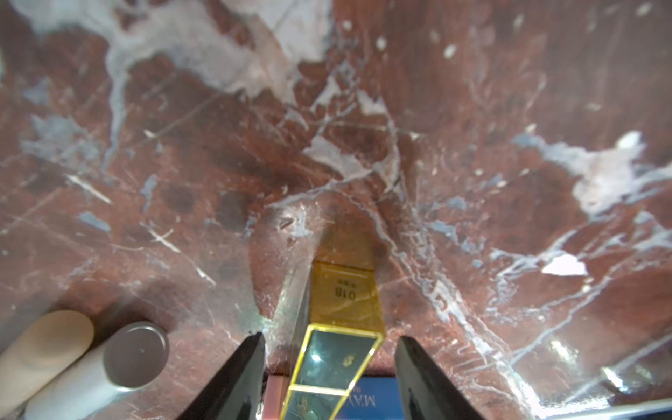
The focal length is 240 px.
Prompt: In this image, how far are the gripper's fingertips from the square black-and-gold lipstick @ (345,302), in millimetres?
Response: I'd put it at 33 mm.

